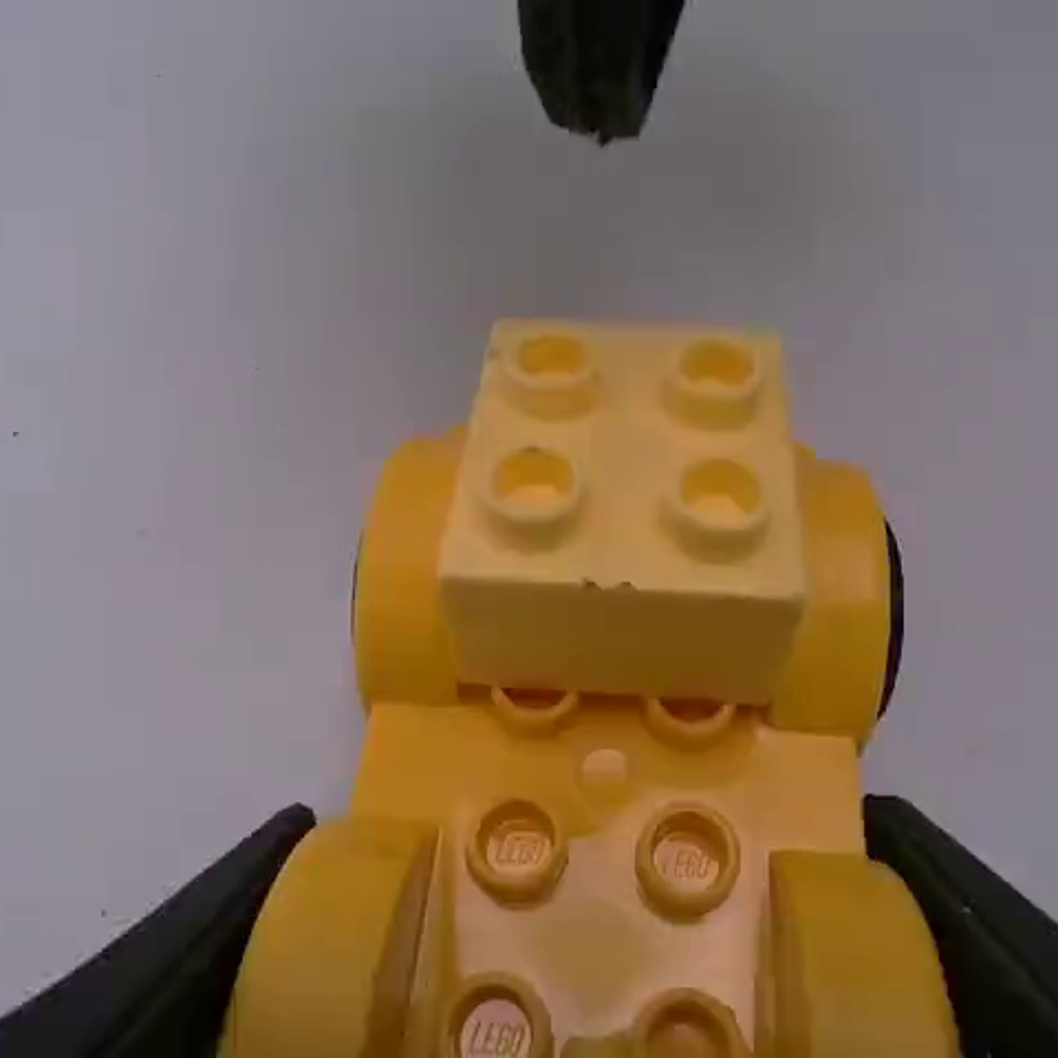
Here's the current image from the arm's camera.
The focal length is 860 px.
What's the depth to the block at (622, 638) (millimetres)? That's 77mm.
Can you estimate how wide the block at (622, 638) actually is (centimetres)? The block at (622, 638): about 3.1cm.
